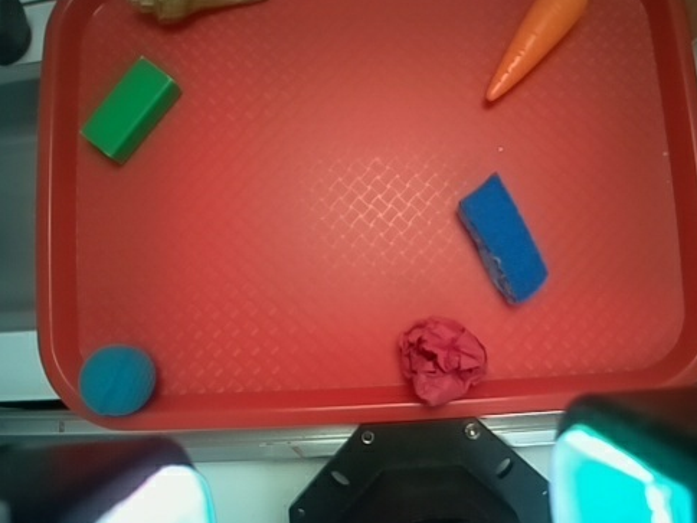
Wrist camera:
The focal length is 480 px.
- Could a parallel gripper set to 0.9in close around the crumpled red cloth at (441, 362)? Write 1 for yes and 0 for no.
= 0
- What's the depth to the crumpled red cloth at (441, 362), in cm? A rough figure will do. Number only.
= 26
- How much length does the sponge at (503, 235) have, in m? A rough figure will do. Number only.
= 0.07
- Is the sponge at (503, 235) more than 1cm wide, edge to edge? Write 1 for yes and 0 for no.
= 1
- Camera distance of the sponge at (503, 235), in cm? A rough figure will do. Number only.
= 28
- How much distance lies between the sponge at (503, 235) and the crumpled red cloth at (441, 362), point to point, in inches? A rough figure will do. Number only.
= 3
